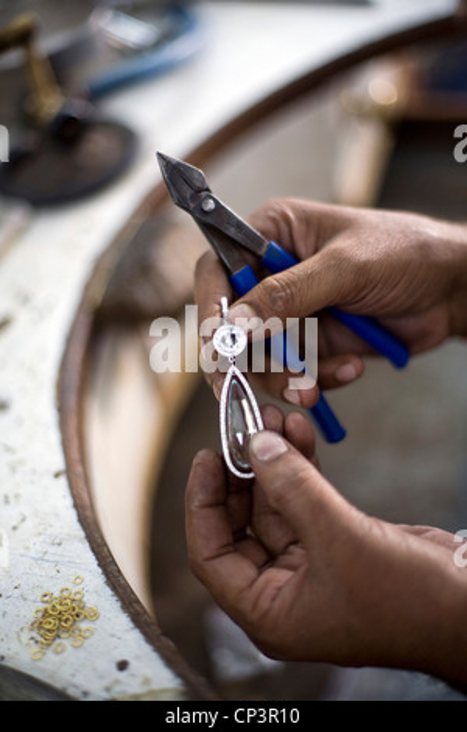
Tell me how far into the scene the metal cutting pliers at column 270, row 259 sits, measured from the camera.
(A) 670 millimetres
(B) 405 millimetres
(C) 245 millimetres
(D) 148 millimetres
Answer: B
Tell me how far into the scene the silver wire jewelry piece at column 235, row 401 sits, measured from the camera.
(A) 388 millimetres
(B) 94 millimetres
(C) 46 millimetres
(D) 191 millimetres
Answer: A
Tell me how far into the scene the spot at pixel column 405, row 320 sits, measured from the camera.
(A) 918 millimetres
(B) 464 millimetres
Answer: B
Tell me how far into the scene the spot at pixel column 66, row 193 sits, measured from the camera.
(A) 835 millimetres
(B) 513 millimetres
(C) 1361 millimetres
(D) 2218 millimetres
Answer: B
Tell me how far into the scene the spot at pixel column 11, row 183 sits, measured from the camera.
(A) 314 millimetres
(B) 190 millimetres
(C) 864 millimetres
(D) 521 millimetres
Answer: D
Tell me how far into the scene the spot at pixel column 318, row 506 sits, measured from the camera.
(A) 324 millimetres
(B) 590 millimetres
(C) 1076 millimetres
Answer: A
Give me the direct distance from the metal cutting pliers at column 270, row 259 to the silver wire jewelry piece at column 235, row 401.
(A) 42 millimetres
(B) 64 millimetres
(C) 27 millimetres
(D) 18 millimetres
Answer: B
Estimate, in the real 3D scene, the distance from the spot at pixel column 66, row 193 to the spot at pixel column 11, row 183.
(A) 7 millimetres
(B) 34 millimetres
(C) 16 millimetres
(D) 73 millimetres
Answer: B
